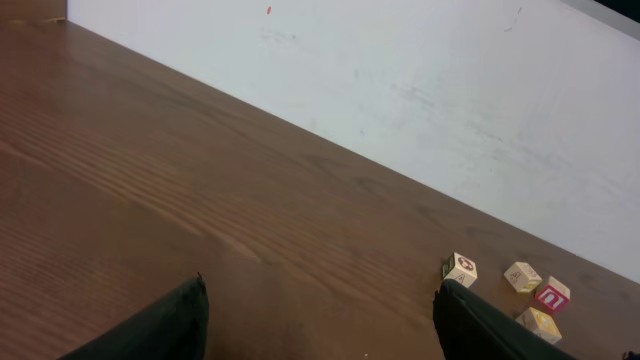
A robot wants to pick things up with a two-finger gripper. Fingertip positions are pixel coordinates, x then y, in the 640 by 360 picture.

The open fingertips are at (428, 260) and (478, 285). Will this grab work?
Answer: Yes

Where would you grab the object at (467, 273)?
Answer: [[436, 266], [472, 285]]

